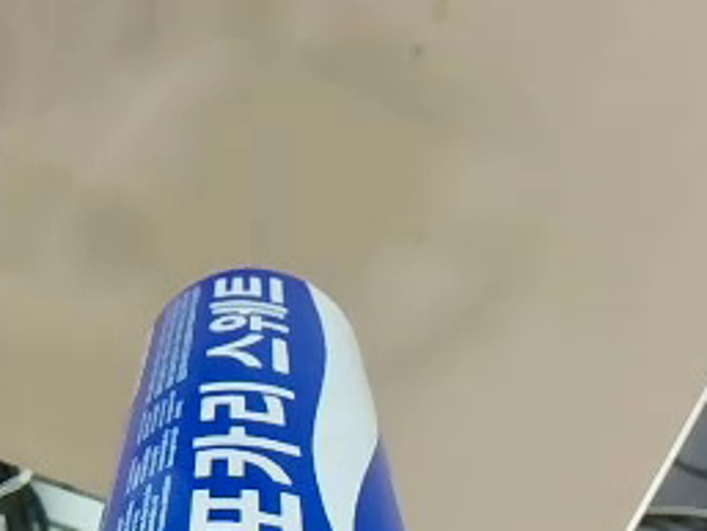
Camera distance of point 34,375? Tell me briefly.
The camera is 46.9 cm from point 34,375.
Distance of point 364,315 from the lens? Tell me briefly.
Estimated at 49.0 cm.
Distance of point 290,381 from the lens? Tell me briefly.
Somewhere near 15.8 cm.
